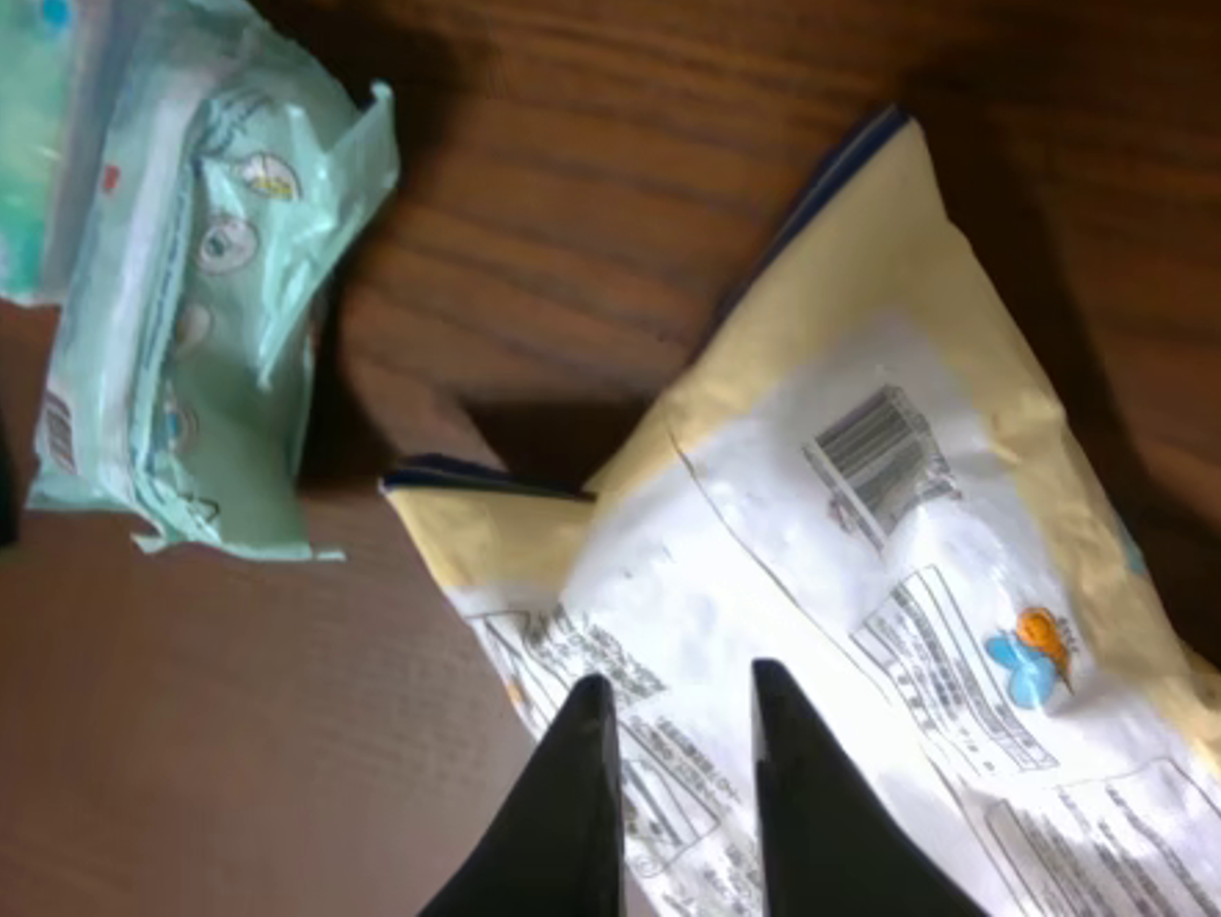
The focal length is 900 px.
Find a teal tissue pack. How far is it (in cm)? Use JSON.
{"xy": [250, 158], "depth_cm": 16.0}
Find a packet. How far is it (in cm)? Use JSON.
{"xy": [849, 526], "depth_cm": 15.5}
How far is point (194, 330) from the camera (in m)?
0.170
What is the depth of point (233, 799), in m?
0.228
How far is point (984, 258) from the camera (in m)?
0.176
